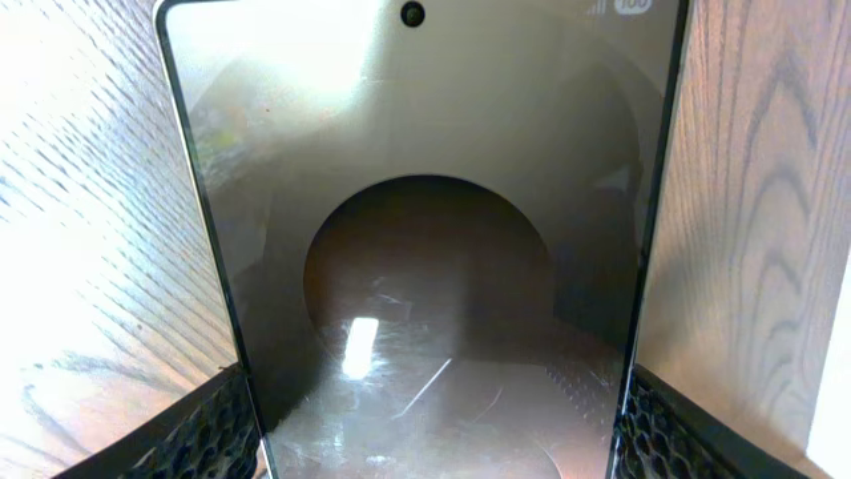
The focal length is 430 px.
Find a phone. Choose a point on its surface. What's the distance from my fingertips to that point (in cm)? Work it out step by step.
Where the fingertips would meet: pixel (424, 393), depth ≈ 9.5 cm
Phone: pixel (427, 135), depth ≈ 7.0 cm
Forward = object depth − fingertip depth = 7.0 − 9.5 = -2.5 cm
Right of the fingertips ≈ 0.1 cm
Down from the fingertips ≈ -5.1 cm
Total distance = √(forward² + right² + down²) = √((-2.5)² + 0.1² + (-5.1)²) = 5.7 cm
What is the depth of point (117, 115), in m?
0.17
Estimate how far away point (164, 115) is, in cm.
18.0
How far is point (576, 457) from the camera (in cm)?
9.2
